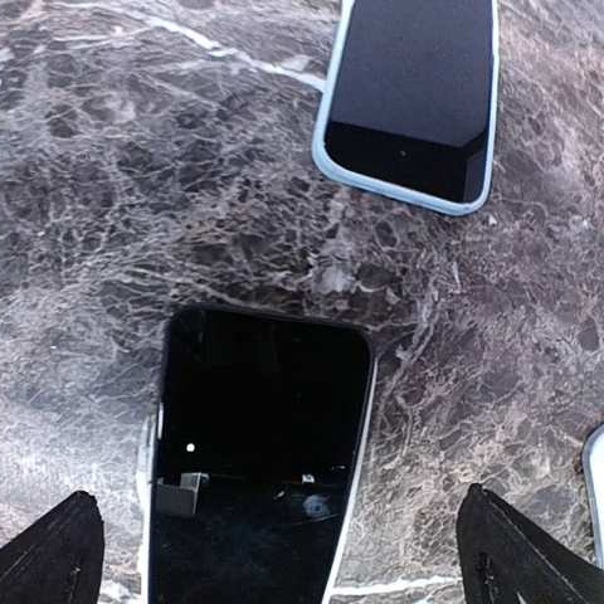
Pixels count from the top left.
what in-plane offset gets the end effector aligned with the white phone case at 326,164 in the wrist cam view
1.6cm right; 6.7cm up
Going 4.3cm along the direction the fingers point: short of the white phone case at 326,164 still? Reply YES or NO.
YES
Fingertips to the white-rimmed phone at 405,128: how far?
14.7cm
